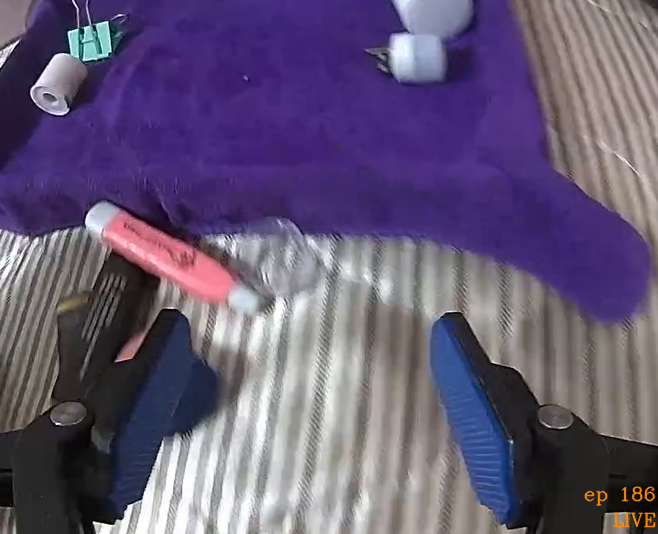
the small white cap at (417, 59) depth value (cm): 19.7
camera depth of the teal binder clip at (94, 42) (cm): 27.7
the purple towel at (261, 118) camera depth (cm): 22.5
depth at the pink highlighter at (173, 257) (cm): 18.5
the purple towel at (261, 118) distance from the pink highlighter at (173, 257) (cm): 8.4
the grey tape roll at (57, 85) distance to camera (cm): 25.0
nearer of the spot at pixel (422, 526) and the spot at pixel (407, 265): spot at pixel (422, 526)
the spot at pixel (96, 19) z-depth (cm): 30.8
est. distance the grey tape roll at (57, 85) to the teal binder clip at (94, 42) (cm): 4.9
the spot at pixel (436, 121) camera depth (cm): 20.1
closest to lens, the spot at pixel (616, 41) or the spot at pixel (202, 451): spot at pixel (202, 451)
